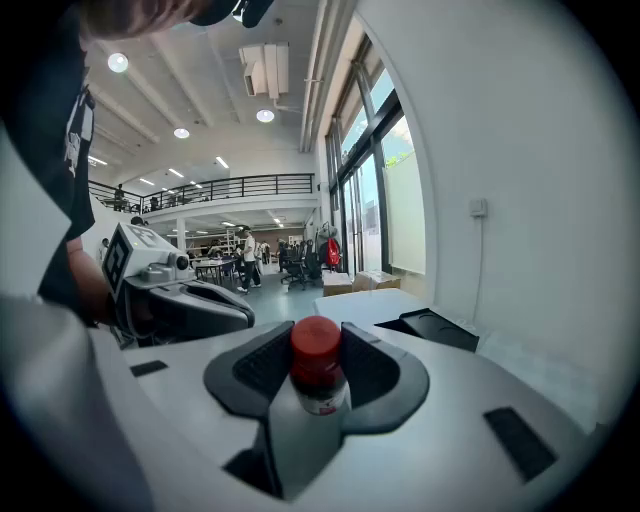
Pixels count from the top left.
- How far from the camera would you say the spot at (329, 119) is?
[A] 5.6 ft
[B] 8.1 ft
[C] 11.6 ft
[D] 3.9 ft
- [C]
- Tell me the distance between the camera and the spot at (447, 171).
[A] 2.2 ft
[B] 1.2 ft
- [A]
- What's the depth of the spot at (227, 136) in this frame?
[A] 14.5 ft
[B] 29.6 ft
- [A]
- distance camera the spot at (279, 202)
[A] 16.8 ft
[B] 27.2 ft
- [A]
- I'd like the distance from the camera to the spot at (299, 193).
[A] 17.0 ft
[B] 5.0 ft
[C] 7.5 ft
[D] 11.3 ft
- [A]
